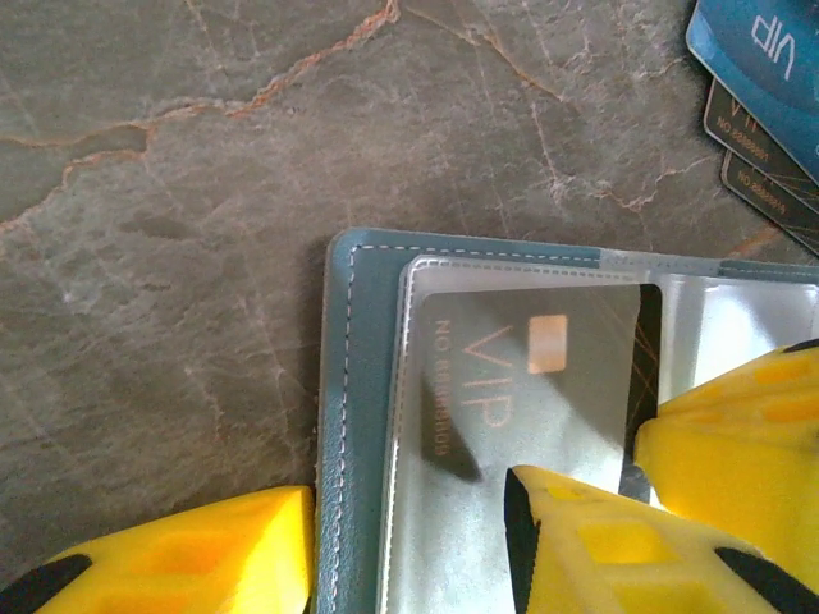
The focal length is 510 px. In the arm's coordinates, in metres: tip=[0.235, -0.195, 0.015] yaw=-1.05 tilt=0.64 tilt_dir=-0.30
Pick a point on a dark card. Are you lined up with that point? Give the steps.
Dark card: pixel (763, 192)
Where the gripper would land if lowered vertically: (409, 494)
Offset right in the image ≈ 0.120 m
Offset up in the image ≈ 0.065 m
Image right, in the arm's axes = (cos(yaw), sin(yaw)) = (cos(-1.05), sin(-1.05)) = (0.498, -0.867)
Image up, in the arm's axes = (-sin(yaw), cos(yaw)) = (0.867, 0.498)
Move = offset right × image right + offset up × image up = 0.120 × (0.498, -0.867) + 0.065 × (0.867, 0.498) = (0.116, -0.072) m
Goal = tip + move = (0.235, -0.195) + (0.116, -0.072) = (0.351, -0.267) m
Length of the move = √(0.116² + (-0.072)²) = 0.137 m
Lined up (within 0.02 m)? 0.137 ≥ 0.02, so no
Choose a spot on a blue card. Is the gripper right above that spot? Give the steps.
Blue card: pixel (758, 45)
Where the gripper would land if lowered vertically: (409, 494)
Offset right in the image ≈ 0.113 m
Offset up in the image ≈ 0.105 m
Image right, in the arm's axes = (cos(yaw), sin(yaw)) = (cos(-1.05), sin(-1.05)) = (0.498, -0.867)
Image up, in the arm's axes = (-sin(yaw), cos(yaw)) = (0.867, 0.498)
Move = offset right × image right + offset up × image up = 0.113 × (0.498, -0.867) + 0.105 × (0.867, 0.498) = (0.147, -0.046) m
Goal = tip + move = (0.235, -0.195) + (0.147, -0.046) = (0.382, -0.241) m
Length of the move = √(0.147² + (-0.046)²) = 0.154 m
Lined up (within 0.02 m)? 0.154 ≥ 0.02, so no
